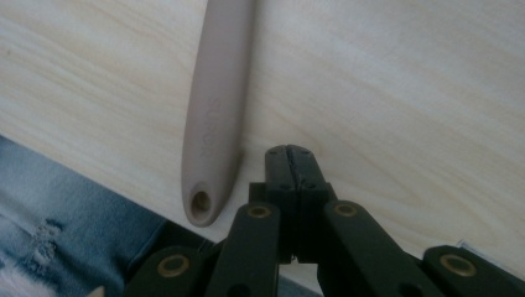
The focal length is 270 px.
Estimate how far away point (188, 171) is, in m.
0.126
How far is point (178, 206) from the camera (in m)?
0.138
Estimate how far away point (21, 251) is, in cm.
21.3
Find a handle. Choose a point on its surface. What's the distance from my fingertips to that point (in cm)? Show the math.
Where the fingertips would meet: pixel (283, 164), depth ≈ 11.2 cm
Handle: pixel (213, 111), depth ≈ 12.1 cm
Ahead = object depth − fingertip depth = 12.1 − 11.2 = 0.9 cm
Right of the fingertips ≈ -3.1 cm
Down from the fingertips ≈ -2.3 cm
Total distance = √(ahead² + right² + down²) = √(0.9² + (-3.1)² + (-2.3)²) = 4.0 cm
